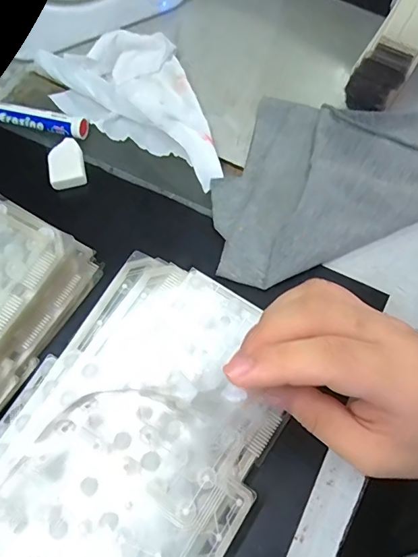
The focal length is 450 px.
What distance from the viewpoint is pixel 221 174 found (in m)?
0.339

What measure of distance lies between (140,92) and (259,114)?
102mm

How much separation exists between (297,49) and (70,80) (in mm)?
203

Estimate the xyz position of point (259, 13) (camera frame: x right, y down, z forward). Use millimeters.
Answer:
(48, -253, 427)

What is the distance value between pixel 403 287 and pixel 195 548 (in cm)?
20.8

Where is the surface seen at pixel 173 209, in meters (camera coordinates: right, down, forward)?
(-0.027, -0.052, 0.335)

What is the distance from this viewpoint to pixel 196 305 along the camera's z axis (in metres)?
0.276

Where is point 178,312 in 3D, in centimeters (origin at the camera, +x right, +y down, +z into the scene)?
(-1.9, 2.1, 27.5)

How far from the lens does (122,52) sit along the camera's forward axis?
0.378m

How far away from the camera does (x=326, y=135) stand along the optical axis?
0.351 meters

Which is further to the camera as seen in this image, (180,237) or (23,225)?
(180,237)

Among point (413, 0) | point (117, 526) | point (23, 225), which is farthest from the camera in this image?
point (413, 0)

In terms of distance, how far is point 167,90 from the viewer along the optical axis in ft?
1.238

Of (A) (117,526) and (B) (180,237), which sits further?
(B) (180,237)

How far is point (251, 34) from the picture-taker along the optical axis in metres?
0.413

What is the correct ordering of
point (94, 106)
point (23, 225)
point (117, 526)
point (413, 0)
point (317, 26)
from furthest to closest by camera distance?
point (317, 26)
point (94, 106)
point (413, 0)
point (23, 225)
point (117, 526)

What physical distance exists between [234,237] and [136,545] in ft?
0.642

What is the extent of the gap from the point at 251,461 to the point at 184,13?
0.400m

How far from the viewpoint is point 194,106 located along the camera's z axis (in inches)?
14.63

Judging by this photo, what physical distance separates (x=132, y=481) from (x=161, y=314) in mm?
95

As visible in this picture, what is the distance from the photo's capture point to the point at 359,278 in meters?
0.309

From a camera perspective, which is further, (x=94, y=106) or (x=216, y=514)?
(x=94, y=106)

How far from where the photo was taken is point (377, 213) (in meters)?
0.318
